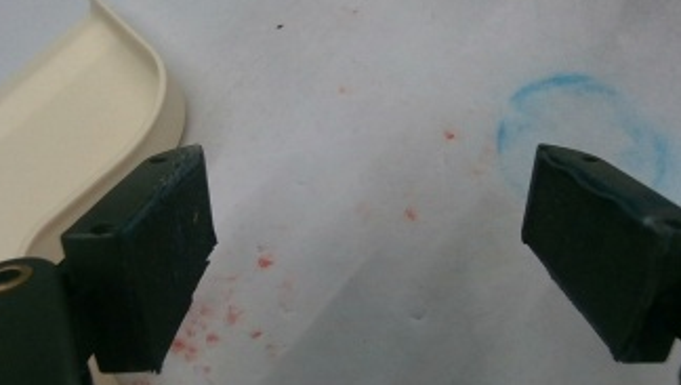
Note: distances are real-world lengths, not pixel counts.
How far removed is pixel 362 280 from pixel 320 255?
15 mm

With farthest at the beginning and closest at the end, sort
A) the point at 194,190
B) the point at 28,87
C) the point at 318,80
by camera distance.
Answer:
1. the point at 28,87
2. the point at 318,80
3. the point at 194,190

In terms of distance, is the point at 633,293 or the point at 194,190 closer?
the point at 633,293

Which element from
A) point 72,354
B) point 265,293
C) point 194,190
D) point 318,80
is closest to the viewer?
point 72,354

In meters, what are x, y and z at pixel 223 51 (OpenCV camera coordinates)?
(-0.046, -0.056, 0.182)

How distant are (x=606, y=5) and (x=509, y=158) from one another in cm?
6.8

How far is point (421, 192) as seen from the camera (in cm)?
13.7

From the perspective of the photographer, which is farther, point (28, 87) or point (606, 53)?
point (28, 87)

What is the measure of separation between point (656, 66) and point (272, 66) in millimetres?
127

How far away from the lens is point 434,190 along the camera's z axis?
0.446ft

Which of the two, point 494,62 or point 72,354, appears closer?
point 72,354

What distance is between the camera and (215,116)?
16.8cm

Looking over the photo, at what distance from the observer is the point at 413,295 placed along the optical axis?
0.123 meters

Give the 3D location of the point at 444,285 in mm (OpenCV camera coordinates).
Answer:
(28, 25, 123)

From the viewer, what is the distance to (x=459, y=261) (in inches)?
4.91

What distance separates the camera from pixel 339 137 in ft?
0.498

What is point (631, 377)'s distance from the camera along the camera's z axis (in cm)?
10.4

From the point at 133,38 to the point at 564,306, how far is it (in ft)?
0.553

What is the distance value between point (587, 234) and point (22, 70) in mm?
229

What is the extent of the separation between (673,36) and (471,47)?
6.1 cm

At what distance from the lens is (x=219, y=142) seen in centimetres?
16.2

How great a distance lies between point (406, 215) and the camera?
134mm

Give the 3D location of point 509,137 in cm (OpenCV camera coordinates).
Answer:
(5.1, -1.7, 13.8)
